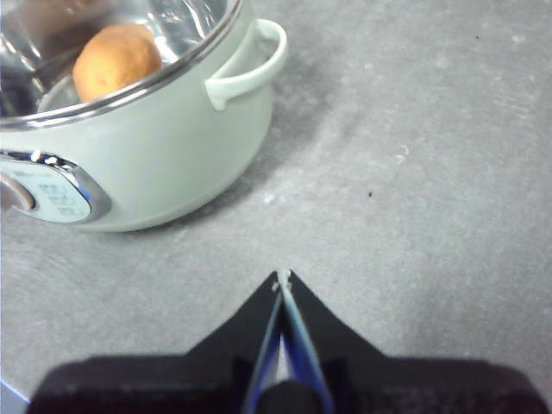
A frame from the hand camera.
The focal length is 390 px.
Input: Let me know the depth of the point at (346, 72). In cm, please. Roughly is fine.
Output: Roughly 42 cm from the viewpoint.
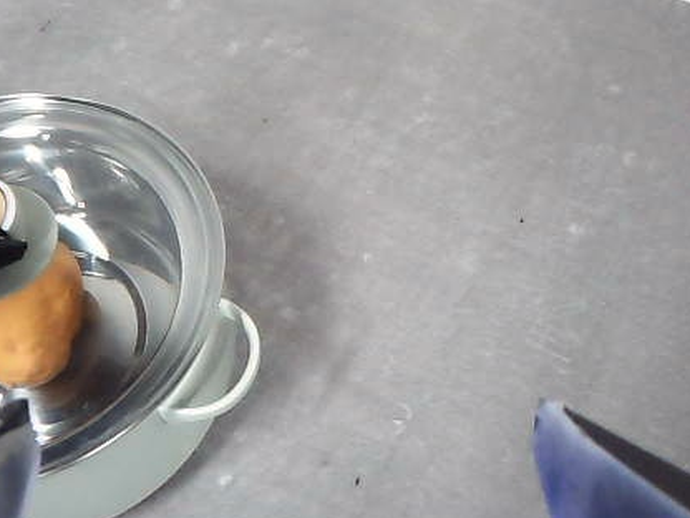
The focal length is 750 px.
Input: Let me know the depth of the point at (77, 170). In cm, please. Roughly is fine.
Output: Roughly 47 cm from the viewpoint.
